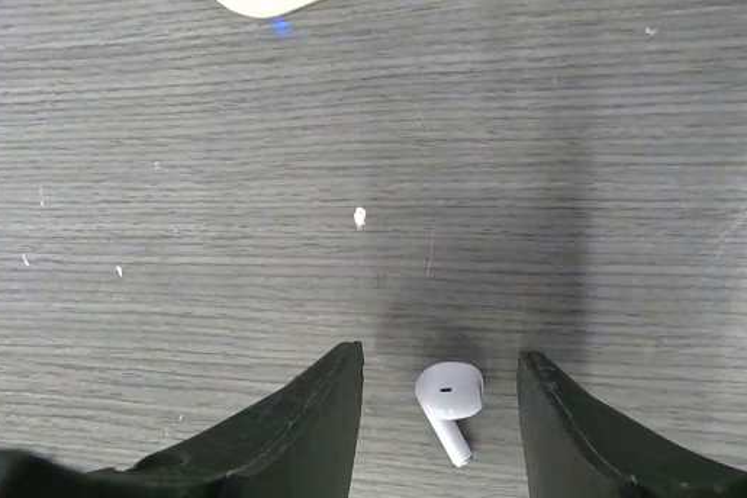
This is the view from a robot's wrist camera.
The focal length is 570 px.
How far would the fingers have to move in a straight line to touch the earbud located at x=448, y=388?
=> 0.006 meters
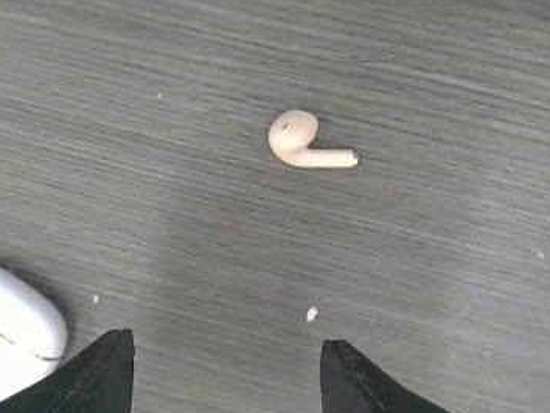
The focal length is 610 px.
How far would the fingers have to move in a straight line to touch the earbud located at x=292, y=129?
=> 0.091 meters
